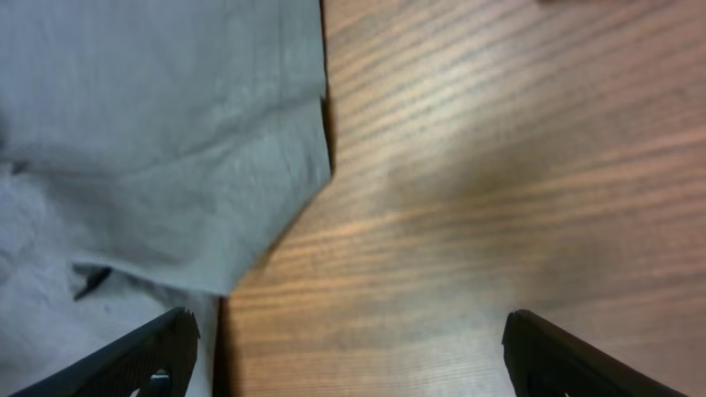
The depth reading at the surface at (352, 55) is 222 mm.
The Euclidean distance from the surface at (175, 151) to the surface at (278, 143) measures 90 mm.
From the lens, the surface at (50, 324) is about 348 mm away.
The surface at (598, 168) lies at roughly 192 mm from the camera.
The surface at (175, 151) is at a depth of 276 mm.
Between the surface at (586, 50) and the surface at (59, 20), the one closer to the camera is the surface at (586, 50).
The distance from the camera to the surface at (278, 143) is 247 mm.
